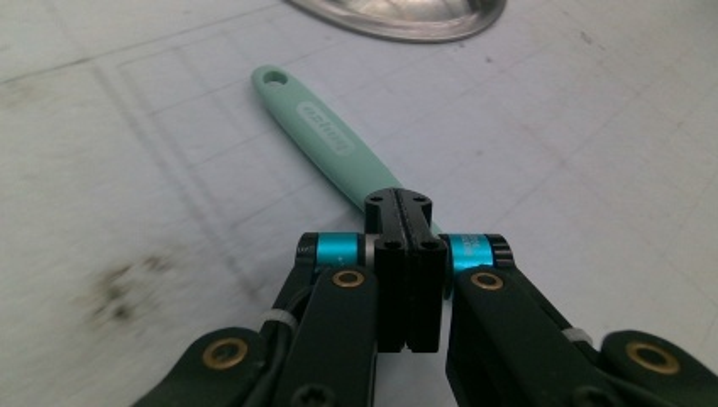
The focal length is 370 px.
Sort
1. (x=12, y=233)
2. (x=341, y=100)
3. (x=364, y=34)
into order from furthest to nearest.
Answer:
(x=364, y=34) → (x=341, y=100) → (x=12, y=233)

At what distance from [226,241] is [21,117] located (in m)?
0.071

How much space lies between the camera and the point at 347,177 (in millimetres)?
113

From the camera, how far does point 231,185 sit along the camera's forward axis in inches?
4.36

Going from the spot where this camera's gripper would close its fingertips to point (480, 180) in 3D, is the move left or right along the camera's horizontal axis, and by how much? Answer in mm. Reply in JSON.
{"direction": "right", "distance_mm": 34}

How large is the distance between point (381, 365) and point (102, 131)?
10.6 centimetres

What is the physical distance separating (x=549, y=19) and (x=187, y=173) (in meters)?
0.204

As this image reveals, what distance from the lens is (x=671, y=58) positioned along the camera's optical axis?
0.211m

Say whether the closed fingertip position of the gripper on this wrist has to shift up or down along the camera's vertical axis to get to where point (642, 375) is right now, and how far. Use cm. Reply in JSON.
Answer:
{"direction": "down", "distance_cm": 1.6}

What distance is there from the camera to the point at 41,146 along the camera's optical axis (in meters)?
0.103

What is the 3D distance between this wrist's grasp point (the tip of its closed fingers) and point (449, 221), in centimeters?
2.2

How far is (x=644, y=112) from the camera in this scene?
0.179m

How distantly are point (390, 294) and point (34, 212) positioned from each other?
9.3cm

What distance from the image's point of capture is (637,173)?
0.156m

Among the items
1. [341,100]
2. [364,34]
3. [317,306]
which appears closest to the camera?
[317,306]

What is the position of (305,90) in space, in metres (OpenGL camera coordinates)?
(-0.019, 0.039, -0.128)

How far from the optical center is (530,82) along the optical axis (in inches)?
6.68

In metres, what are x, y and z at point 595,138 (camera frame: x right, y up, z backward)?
(0.104, 0.029, -0.161)

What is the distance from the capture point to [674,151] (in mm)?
169

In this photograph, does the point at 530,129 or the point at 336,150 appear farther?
the point at 530,129

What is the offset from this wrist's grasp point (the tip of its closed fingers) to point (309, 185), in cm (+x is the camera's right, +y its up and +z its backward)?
(-2.5, 1.3, -0.3)

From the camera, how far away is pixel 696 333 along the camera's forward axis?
0.123 metres

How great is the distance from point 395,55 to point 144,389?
0.144 m

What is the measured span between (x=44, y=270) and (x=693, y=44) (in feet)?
1.092

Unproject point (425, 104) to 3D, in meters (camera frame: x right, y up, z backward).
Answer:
(0.027, 0.040, -0.147)

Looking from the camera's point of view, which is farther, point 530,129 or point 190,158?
point 530,129

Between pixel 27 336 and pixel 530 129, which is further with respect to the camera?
pixel 530 129
